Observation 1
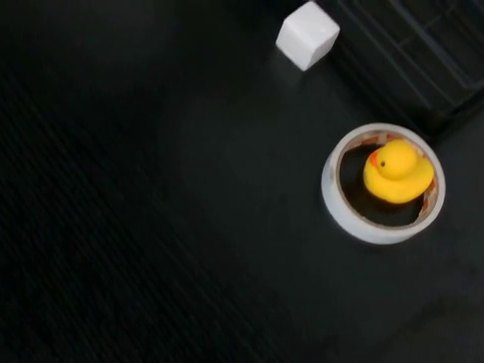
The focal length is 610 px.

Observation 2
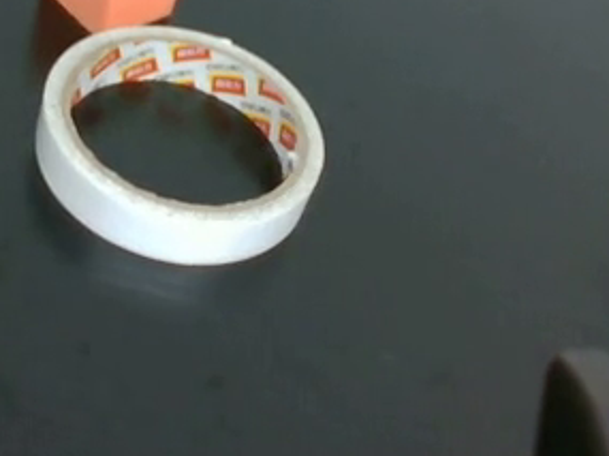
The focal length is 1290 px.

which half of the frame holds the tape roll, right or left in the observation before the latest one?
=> Right.
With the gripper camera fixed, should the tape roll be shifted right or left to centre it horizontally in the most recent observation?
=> Right.
